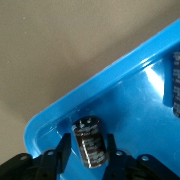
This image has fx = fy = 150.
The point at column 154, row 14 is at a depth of 12.9 centimeters.
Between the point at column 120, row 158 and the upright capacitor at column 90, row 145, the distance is 3.7 centimeters.
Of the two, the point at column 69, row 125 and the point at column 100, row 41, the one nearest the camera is the point at column 100, row 41.
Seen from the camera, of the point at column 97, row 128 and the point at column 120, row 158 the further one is the point at column 97, row 128.
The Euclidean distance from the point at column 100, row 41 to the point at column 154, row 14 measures 5.4 centimeters.
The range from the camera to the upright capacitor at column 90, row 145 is 13.9 centimeters.
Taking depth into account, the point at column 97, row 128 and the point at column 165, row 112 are 7.5 centimeters apart.
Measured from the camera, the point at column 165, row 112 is 14.9 centimeters away.
